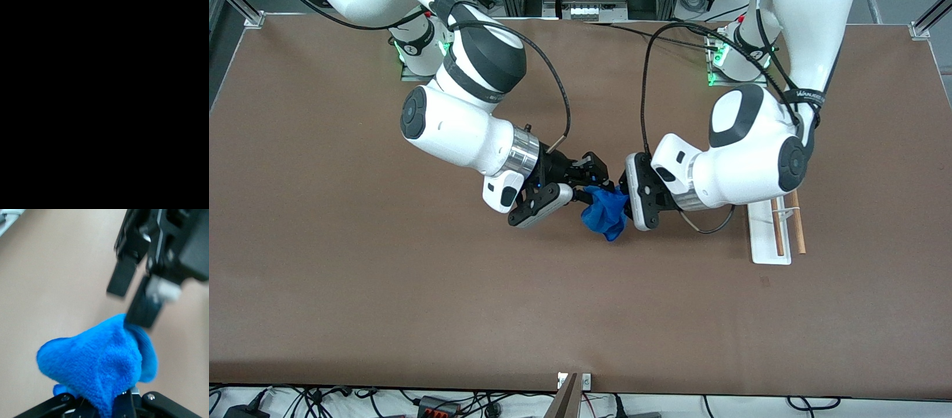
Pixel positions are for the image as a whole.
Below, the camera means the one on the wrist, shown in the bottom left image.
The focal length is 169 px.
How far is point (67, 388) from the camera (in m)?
0.142
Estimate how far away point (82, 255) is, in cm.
65.0
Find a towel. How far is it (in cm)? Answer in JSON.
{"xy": [99, 368], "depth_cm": 10.3}
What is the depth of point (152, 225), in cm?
12.9
